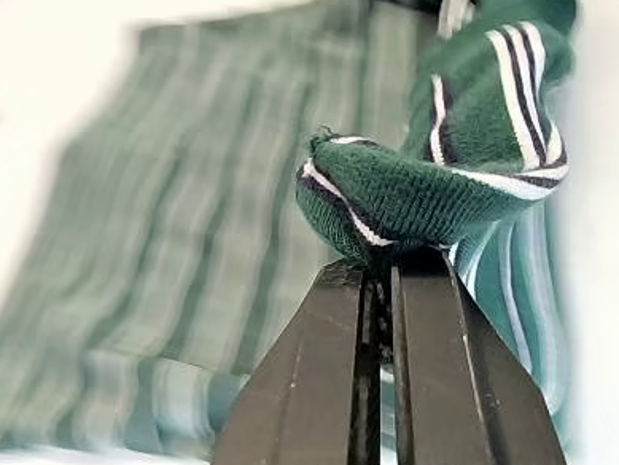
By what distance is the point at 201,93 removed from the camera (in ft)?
1.08

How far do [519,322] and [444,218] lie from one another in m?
0.10

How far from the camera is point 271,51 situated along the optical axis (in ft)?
1.07

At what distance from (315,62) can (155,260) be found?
15.6cm

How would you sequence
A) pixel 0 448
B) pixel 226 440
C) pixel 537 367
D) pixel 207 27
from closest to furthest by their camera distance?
pixel 226 440 → pixel 537 367 → pixel 0 448 → pixel 207 27

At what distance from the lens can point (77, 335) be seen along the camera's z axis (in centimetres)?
24.4

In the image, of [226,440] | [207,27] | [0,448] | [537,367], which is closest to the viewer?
[226,440]

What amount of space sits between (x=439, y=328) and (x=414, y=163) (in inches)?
1.19

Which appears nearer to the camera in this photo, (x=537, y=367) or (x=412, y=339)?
(x=412, y=339)

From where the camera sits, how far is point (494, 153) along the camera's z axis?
0.11 m

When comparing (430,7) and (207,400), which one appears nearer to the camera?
(207,400)

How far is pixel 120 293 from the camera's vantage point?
0.818 ft

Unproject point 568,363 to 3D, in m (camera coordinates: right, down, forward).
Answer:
(0.095, 0.048, 0.167)

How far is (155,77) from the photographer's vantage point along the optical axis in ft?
1.18

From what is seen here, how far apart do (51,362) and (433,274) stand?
0.734 feet

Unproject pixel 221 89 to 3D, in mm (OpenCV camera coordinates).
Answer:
(-56, -93, 323)

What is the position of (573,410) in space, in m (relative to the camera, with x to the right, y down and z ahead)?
(0.092, 0.062, 0.160)

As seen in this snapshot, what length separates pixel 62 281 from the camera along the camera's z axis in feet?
0.90

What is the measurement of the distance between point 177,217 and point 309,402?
223 millimetres

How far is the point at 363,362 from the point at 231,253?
18.6 centimetres

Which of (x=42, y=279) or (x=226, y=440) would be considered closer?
(x=226, y=440)

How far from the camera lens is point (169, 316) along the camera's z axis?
0.760 feet

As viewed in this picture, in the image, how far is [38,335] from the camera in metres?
0.26
